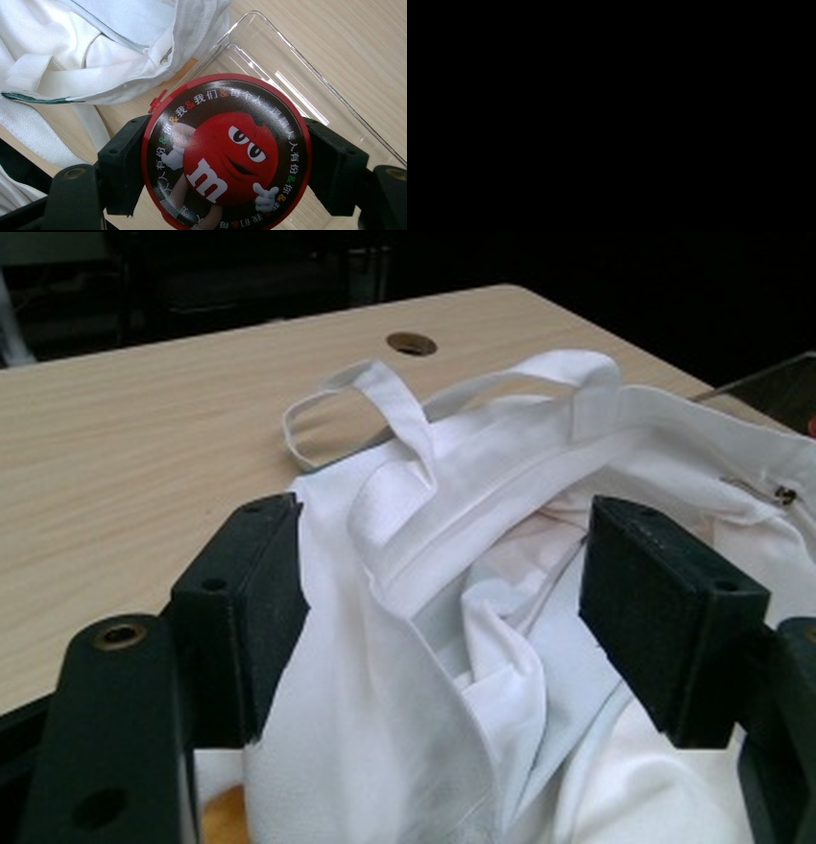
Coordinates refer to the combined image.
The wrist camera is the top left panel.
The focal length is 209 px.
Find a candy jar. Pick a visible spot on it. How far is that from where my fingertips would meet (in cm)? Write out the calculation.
Where the fingertips would meet: at (219, 130), depth ≈ 11.2 cm
Candy jar: at (225, 153), depth ≈ 6.8 cm
Ahead = object depth - fingertip depth = 6.8 - 11.2 = -4.4 cm
Right of the fingertips ≈ -0.1 cm
Down from the fingertips ≈ 0.4 cm
Total distance = √(ahead² + right² + down²) = √((-4.4)² + (-0.1)² + 0.4²) = 4.4 cm
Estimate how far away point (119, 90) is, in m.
0.150
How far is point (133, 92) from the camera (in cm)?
16.5
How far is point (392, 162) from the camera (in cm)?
27.2
